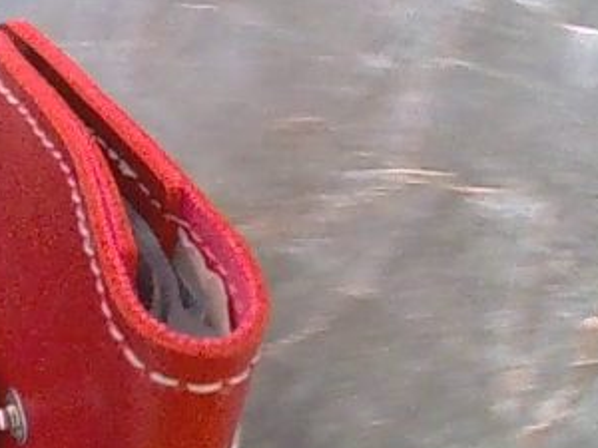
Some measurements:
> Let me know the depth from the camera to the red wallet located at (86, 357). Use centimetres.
The distance from the camera to the red wallet located at (86, 357) is 8.3 centimetres.
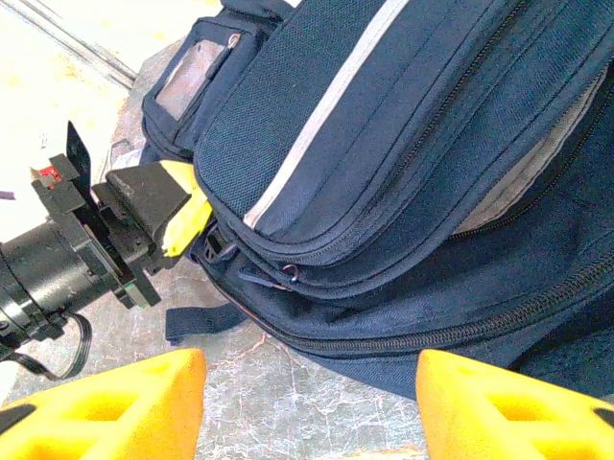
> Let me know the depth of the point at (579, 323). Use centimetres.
The distance from the camera to the point at (579, 323) is 16.4 centimetres.
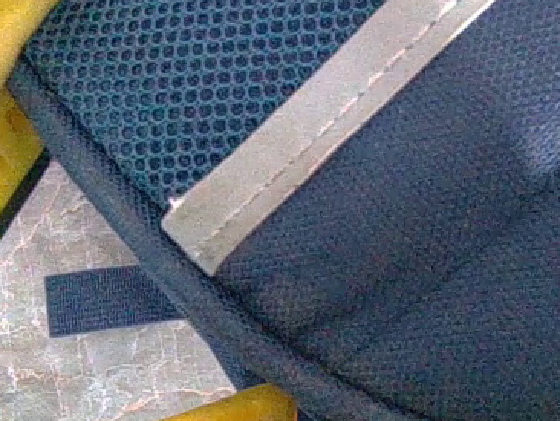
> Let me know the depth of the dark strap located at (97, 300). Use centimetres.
The distance from the camera to the dark strap located at (97, 300) is 28.0 centimetres.
